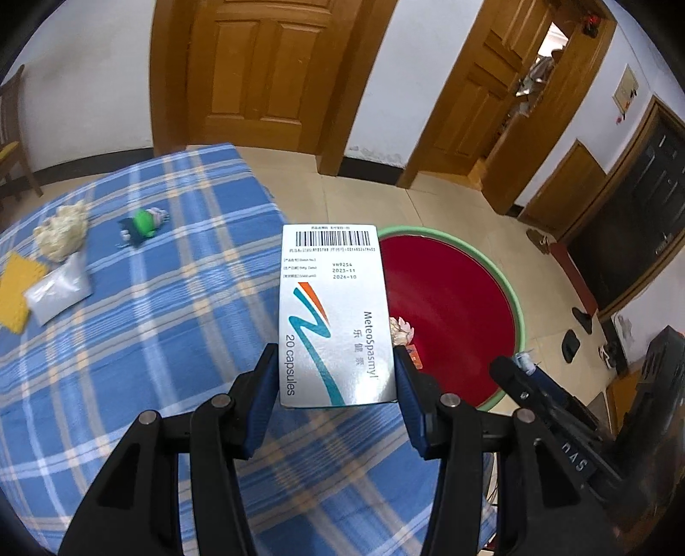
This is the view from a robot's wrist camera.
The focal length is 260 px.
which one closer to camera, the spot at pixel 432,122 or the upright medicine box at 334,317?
the upright medicine box at 334,317
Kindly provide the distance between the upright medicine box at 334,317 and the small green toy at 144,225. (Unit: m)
roughly 0.199 m
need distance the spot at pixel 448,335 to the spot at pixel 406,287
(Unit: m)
roughly 0.112 m
